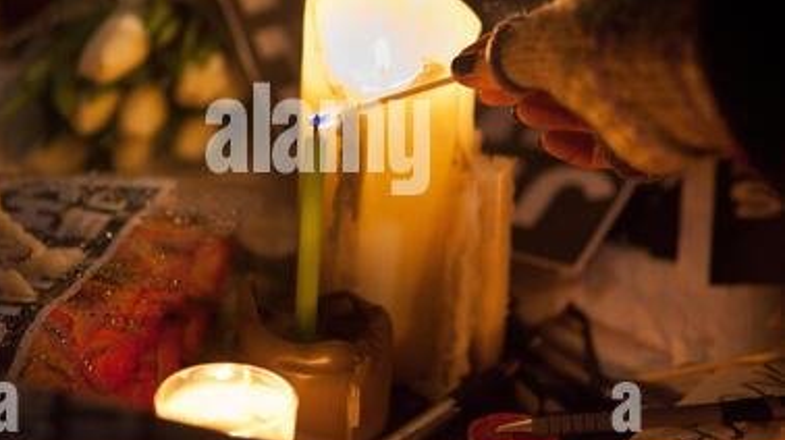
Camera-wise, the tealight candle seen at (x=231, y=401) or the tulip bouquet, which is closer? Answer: The tealight candle
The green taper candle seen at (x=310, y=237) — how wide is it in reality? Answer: 0.3 inches
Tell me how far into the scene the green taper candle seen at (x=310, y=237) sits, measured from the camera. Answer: 15.3 inches
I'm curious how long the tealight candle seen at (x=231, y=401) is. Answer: 1.7 inches
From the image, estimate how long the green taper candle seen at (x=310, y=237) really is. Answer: 2.8 inches
